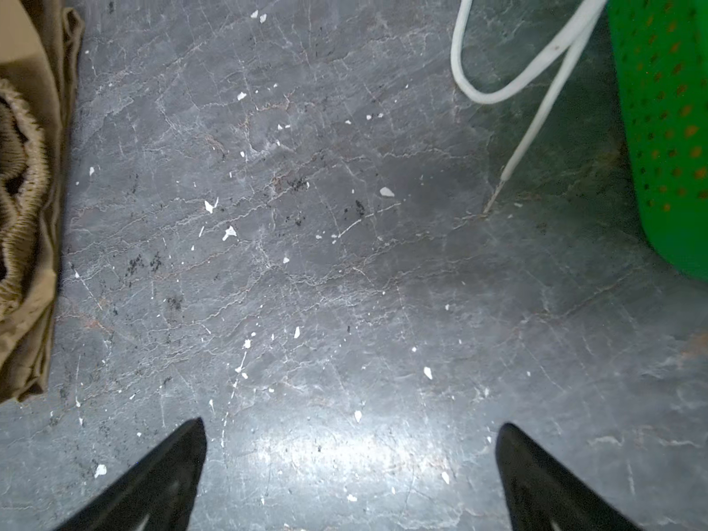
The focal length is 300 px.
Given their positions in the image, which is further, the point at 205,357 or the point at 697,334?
the point at 205,357

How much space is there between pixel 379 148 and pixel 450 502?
20.2 centimetres

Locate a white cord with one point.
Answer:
[518,83]

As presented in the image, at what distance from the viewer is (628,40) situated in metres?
0.136

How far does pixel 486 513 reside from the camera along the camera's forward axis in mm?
169

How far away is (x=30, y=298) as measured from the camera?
0.750ft

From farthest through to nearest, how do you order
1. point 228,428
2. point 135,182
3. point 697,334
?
1. point 135,182
2. point 228,428
3. point 697,334

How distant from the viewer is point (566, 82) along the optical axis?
0.543 feet

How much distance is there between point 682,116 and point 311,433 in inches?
8.88

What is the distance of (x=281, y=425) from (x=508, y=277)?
0.166 meters

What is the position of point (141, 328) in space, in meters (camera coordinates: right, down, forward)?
(-0.158, 0.044, 0.221)

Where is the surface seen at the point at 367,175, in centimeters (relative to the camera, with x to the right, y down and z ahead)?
(0.8, -5.3, 18.8)

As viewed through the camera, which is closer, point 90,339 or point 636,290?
point 636,290

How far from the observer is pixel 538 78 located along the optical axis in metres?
0.169

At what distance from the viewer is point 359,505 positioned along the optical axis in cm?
18.4

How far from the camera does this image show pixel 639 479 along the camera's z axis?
6.09 inches

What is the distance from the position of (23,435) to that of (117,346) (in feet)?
0.394

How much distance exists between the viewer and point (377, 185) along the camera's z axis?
0.187m
